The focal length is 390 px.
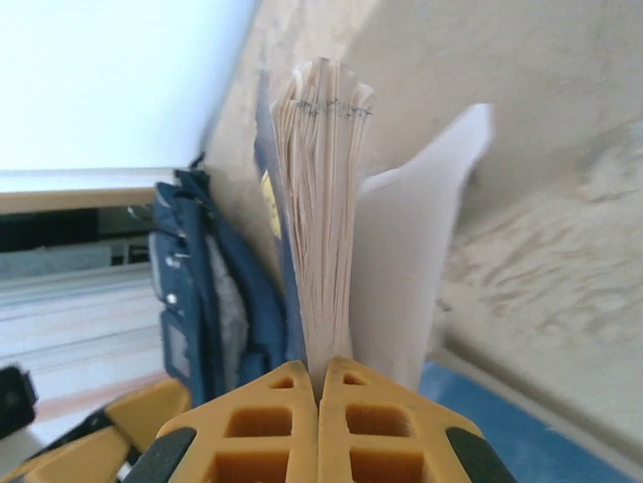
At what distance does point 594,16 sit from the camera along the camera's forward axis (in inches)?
5.73

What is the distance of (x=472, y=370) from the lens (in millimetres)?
208

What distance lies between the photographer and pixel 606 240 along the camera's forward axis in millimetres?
150

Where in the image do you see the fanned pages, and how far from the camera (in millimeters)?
(319,201), 89 millimeters

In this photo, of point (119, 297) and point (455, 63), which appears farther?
point (119, 297)

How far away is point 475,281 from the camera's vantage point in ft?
0.667

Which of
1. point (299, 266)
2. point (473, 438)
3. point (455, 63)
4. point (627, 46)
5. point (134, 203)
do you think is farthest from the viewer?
point (134, 203)

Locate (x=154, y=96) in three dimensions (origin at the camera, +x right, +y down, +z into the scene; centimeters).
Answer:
(-23.7, -20.2, 54.6)

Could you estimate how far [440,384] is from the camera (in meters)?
0.208

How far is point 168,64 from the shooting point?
50.1 cm

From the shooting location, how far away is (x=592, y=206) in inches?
6.02

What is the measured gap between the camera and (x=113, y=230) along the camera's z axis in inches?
126.77

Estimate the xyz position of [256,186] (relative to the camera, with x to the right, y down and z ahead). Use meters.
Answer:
(-0.075, -0.060, 0.440)

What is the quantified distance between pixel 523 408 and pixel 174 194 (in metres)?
0.460

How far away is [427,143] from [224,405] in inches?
7.42

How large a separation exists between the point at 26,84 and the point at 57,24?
0.104m

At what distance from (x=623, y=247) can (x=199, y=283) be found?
0.357 meters

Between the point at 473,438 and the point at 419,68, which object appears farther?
the point at 419,68
